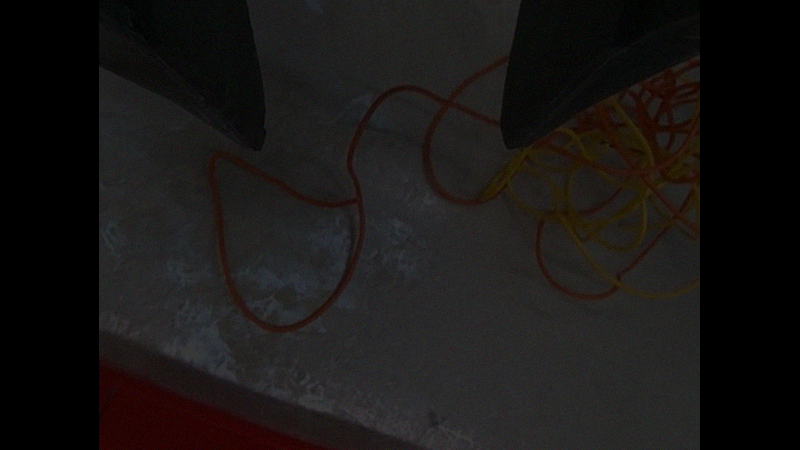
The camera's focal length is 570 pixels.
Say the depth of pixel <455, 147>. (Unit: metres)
0.227
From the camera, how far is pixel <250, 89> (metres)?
0.132
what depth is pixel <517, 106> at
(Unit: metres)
0.133
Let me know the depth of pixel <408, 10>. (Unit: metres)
0.224
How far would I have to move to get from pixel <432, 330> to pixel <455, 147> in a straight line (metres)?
0.072
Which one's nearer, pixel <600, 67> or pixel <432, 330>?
pixel <600, 67>
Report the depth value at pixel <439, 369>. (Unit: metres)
0.219
